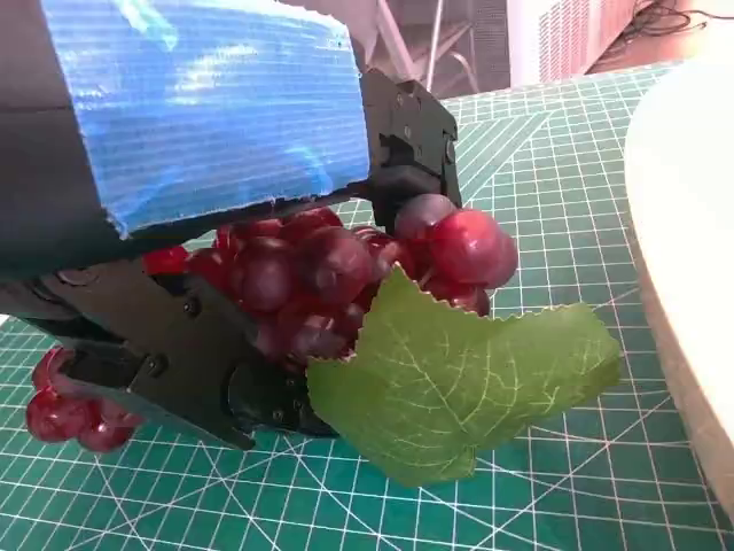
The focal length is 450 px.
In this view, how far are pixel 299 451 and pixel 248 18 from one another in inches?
4.63

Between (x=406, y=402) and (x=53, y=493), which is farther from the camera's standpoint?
(x=53, y=493)

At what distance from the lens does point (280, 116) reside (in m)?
0.067

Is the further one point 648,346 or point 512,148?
point 512,148

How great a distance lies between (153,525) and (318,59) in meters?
0.137

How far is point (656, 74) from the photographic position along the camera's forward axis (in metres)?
0.260

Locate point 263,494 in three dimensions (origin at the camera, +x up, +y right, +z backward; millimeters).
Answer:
(-63, -30, -131)

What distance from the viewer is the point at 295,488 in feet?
0.427

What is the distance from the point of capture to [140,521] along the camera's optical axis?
135 millimetres

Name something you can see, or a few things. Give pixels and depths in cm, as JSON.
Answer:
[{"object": "green leaf", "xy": [459, 385], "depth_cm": 8.4}]

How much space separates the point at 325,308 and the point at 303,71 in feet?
0.179

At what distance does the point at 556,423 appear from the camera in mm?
124

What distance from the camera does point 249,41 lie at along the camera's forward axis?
63mm

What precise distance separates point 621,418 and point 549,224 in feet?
0.295

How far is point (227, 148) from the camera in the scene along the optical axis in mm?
62

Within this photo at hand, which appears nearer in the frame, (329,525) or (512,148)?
(329,525)

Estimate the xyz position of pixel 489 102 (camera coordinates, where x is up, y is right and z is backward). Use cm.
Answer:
(11.2, 7.9, -28.6)

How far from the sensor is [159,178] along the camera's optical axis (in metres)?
0.057
